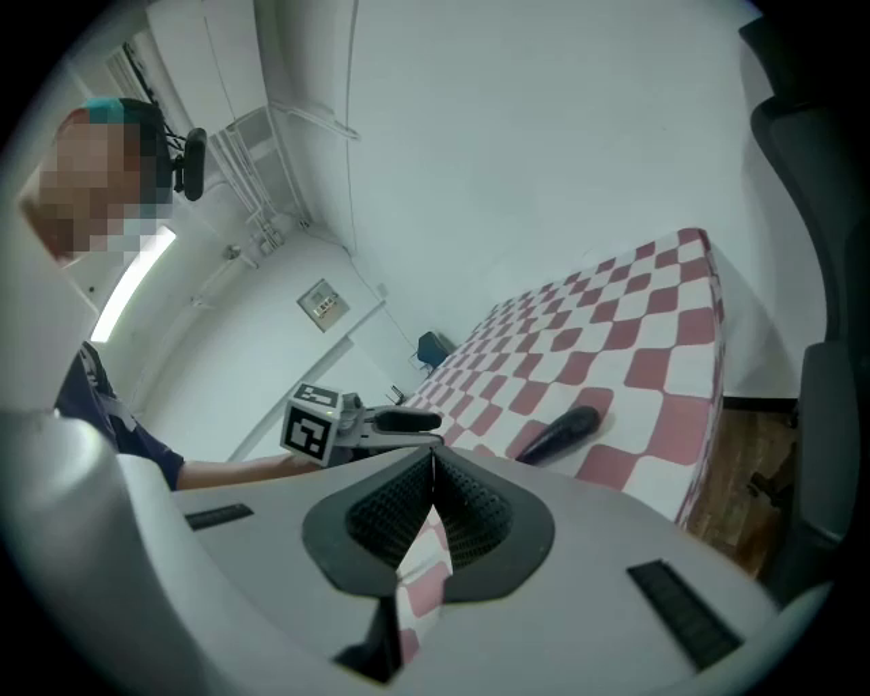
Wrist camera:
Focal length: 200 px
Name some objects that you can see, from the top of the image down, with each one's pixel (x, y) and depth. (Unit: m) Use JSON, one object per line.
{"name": "blue chair", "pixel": [432, 352], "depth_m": 2.240}
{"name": "dark purple eggplant", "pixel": [578, 423], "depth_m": 0.227}

